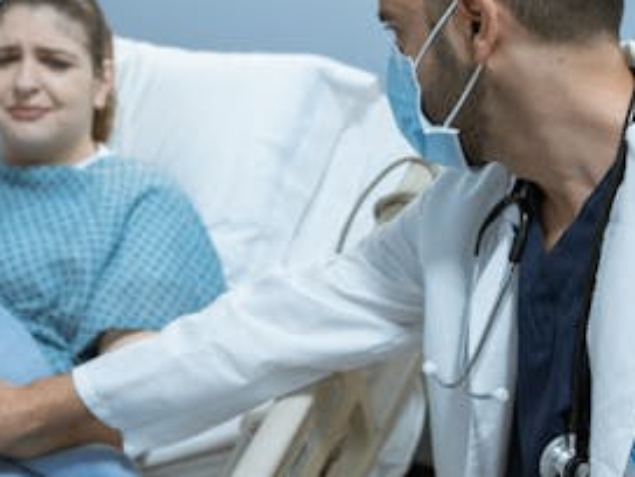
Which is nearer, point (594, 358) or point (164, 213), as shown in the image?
point (594, 358)

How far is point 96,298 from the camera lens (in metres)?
1.78

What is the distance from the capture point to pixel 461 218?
53.0 inches

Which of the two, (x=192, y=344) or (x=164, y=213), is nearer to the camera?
(x=192, y=344)

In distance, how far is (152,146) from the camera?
2199mm

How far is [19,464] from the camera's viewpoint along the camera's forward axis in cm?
155

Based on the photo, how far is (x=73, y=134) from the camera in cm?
198

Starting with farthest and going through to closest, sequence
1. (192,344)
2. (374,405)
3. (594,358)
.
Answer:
(374,405) > (192,344) > (594,358)

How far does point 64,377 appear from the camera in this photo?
1.53 meters

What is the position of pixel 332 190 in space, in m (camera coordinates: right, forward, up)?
(0.03, 2.12, 0.08)

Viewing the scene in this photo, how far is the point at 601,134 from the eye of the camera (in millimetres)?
1200

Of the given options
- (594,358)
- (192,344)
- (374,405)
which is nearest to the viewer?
(594,358)

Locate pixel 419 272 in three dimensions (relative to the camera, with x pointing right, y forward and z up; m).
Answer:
(0.12, 1.45, -0.04)

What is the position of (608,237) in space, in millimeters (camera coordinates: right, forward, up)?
(265, 1168, 1)

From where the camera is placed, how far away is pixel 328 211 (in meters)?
2.09

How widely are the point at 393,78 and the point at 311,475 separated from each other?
0.56 meters

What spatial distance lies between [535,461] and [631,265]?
26 centimetres

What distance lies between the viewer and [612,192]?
3.96 feet

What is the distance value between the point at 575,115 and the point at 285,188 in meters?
0.99

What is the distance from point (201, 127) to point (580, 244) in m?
1.06

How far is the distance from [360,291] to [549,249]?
0.28 metres

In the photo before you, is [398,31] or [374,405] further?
[374,405]

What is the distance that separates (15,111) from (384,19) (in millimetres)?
881
